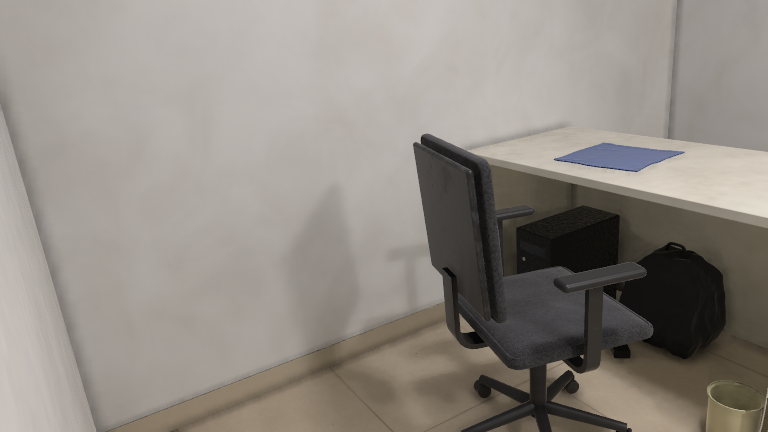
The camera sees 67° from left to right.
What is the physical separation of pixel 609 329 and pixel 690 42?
2.067 meters

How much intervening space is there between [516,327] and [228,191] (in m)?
1.035

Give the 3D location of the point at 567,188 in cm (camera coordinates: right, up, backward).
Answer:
(87.8, 13.2, -278.1)

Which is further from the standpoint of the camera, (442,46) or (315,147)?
(442,46)

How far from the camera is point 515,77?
2.515 meters

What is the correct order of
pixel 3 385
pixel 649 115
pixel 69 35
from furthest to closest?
pixel 649 115
pixel 69 35
pixel 3 385

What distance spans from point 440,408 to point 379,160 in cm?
93.8

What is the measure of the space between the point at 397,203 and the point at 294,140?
1.703 feet

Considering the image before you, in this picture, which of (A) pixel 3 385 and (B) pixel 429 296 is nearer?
(A) pixel 3 385

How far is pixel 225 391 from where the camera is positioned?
6.941ft

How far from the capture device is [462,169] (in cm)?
135.3

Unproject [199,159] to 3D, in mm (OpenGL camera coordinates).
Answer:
(-598, 183, -1886)

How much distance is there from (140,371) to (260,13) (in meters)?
1.247

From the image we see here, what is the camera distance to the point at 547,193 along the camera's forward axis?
8.910ft

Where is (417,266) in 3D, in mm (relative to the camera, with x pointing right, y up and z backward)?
(142, -214, -2469)

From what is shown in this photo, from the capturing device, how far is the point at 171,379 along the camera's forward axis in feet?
6.585

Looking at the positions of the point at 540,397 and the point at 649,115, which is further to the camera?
the point at 649,115

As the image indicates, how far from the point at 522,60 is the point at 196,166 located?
145.3 cm

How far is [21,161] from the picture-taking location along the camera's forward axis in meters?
1.628

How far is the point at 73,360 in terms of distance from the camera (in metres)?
1.668

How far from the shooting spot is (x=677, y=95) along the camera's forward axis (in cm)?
308.8

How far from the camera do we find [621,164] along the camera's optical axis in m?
2.019

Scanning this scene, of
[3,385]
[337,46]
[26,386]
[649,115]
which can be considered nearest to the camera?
[3,385]
